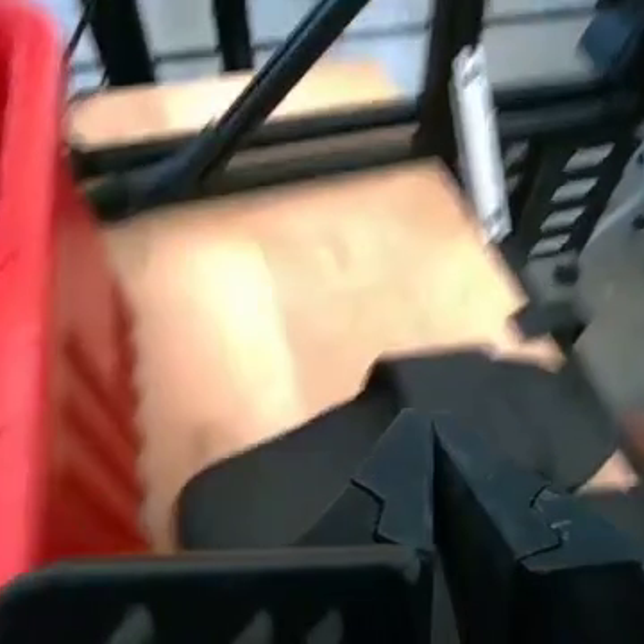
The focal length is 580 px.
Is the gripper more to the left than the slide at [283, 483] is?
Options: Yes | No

No

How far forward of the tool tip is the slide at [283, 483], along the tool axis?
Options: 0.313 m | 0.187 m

0.187 m

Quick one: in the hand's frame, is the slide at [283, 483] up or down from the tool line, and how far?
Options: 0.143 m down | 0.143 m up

0.143 m down

